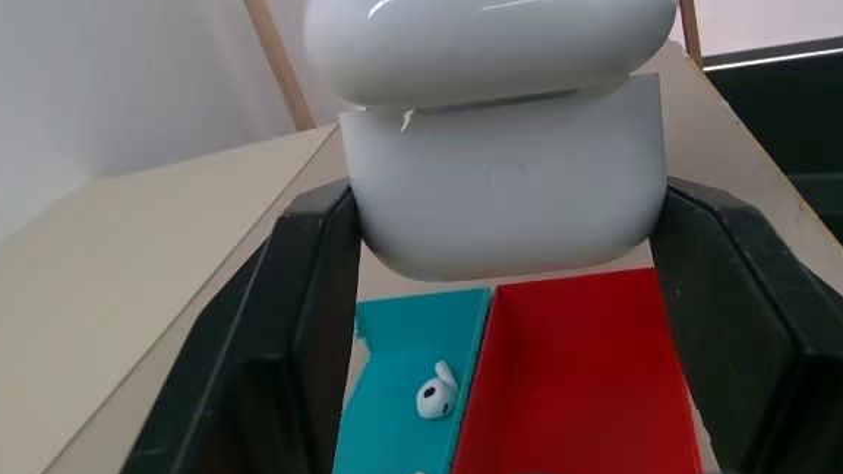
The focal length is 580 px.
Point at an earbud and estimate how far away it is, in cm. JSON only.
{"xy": [436, 398], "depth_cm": 24.0}
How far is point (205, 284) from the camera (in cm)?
43.1
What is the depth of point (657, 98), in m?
0.086
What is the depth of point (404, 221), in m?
0.088
